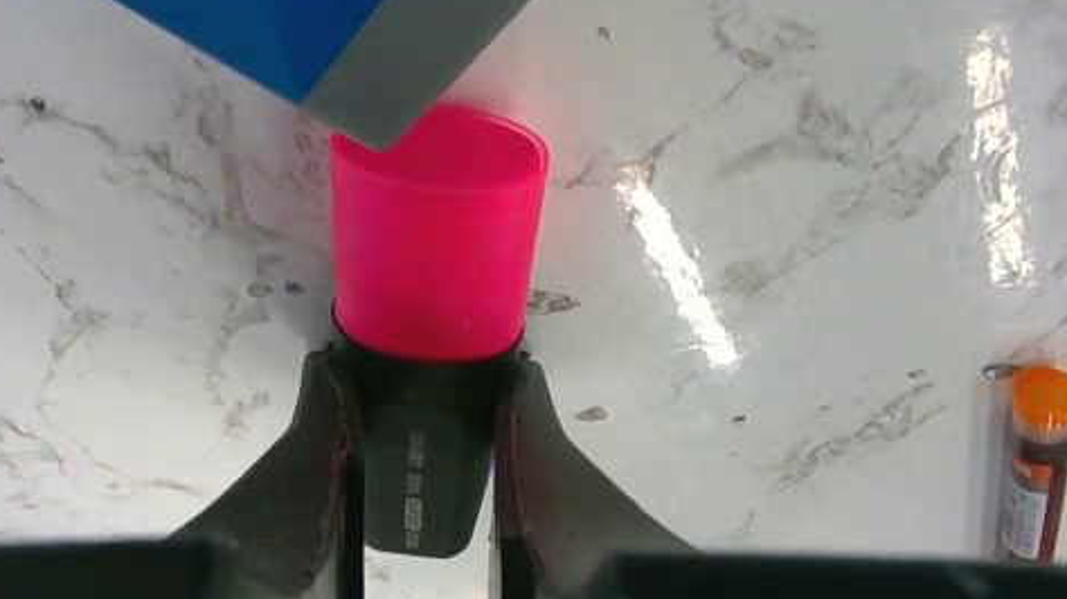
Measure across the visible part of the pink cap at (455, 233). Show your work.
True size ≈ 2.6 cm
Edge pixels: (336, 233), (536, 233)
Size in pixels = 536 − 336 = 200 px
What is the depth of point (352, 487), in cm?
9.0
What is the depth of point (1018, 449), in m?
0.16
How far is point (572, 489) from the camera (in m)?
0.09
